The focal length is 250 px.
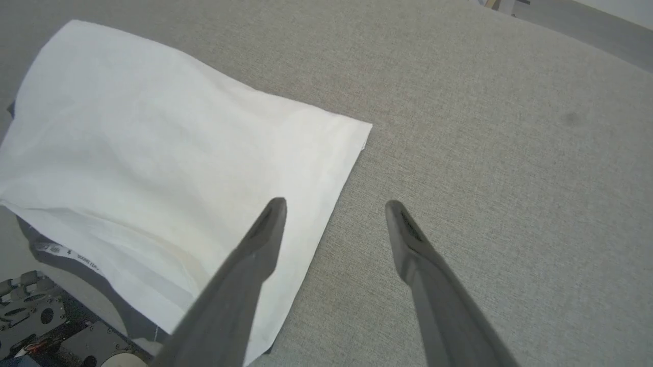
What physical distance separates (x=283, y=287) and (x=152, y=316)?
101 mm

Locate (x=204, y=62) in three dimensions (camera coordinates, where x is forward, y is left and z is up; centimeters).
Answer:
(25.8, 12.7, 12.6)

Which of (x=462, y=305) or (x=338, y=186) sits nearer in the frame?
(x=462, y=305)

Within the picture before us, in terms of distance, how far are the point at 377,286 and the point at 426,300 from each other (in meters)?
0.131

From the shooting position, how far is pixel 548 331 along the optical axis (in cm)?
17.8

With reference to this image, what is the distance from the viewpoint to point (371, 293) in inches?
7.50

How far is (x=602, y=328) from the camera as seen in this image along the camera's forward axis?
17.6cm

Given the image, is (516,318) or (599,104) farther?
(599,104)

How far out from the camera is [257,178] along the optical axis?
0.216 meters

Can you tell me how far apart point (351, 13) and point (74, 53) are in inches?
11.38

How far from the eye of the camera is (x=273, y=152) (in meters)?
0.222

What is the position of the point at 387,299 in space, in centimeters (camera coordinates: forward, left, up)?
(18.9, -4.6, -8.8)

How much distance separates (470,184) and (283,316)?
0.184m

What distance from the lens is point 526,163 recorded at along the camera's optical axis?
0.710 ft

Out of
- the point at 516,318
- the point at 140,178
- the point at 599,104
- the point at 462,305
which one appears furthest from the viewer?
the point at 599,104

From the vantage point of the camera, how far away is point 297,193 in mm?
211

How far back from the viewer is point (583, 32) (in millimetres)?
779

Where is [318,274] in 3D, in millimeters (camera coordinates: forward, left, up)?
(196, 6, -71)

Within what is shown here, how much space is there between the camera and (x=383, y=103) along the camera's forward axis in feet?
0.778

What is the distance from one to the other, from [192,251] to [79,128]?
0.154m

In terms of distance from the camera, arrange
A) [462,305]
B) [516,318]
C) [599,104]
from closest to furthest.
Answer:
[462,305] → [516,318] → [599,104]

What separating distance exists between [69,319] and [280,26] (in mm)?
544
